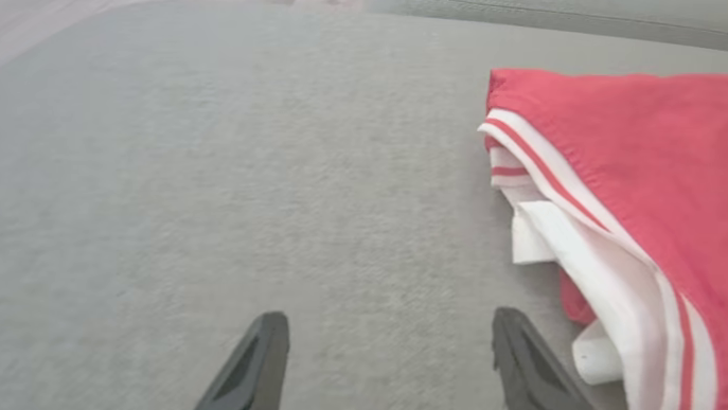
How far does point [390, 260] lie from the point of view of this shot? 7.5 inches
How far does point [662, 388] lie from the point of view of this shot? 5.1 inches
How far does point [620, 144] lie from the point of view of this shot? 7.3 inches
